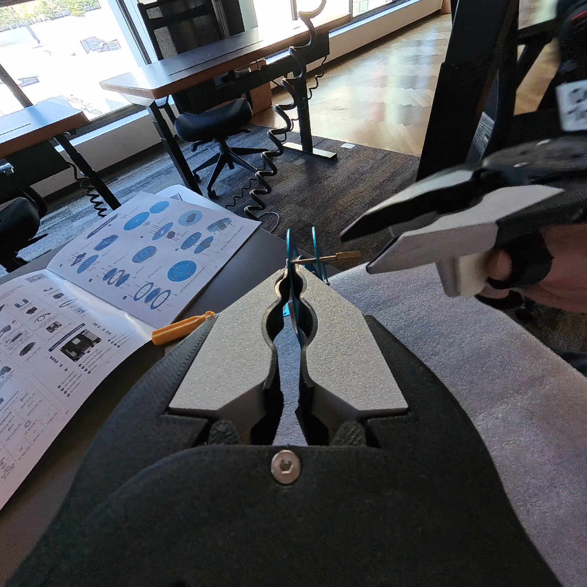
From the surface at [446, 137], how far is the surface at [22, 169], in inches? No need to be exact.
It's about 51 in.

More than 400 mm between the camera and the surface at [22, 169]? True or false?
true

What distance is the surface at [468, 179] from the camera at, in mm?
Maybe 168 mm.

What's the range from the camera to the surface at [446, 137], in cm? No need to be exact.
Close to 46 cm.

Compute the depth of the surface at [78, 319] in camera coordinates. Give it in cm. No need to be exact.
The surface at [78, 319] sits about 30 cm away.

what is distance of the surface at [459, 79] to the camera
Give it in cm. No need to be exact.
Close to 40 cm.

